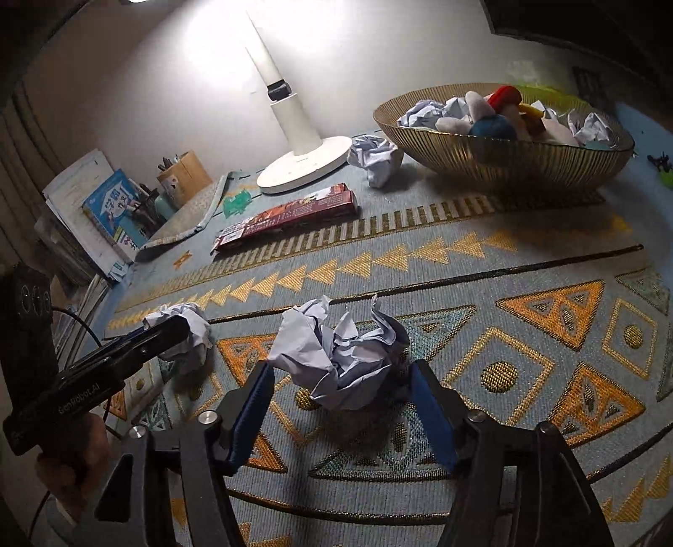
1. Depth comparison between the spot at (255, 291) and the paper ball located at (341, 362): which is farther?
The spot at (255, 291)
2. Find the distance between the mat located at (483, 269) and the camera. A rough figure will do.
146 millimeters
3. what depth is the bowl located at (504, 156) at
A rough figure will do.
113 millimeters
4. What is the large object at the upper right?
A ribbed glass-like bowl
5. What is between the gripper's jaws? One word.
Paper
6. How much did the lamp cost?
I can't tell the lamp's price from the photo.
